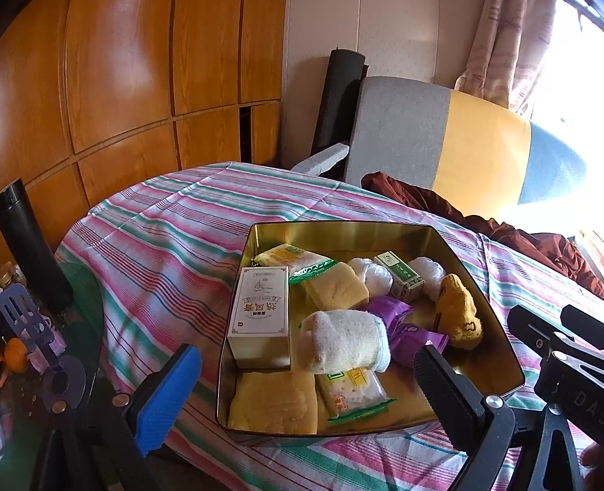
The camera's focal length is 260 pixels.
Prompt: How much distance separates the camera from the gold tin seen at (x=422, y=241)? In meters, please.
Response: 0.375 m

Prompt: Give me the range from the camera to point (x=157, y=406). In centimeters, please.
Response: 6.3 cm

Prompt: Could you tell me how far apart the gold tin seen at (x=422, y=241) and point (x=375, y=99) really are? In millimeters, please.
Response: 829 mm

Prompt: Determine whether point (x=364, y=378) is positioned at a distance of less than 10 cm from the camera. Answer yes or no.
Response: No

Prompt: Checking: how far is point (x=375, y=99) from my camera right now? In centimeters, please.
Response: 92.2 cm

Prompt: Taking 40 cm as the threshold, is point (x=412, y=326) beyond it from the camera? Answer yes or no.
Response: No

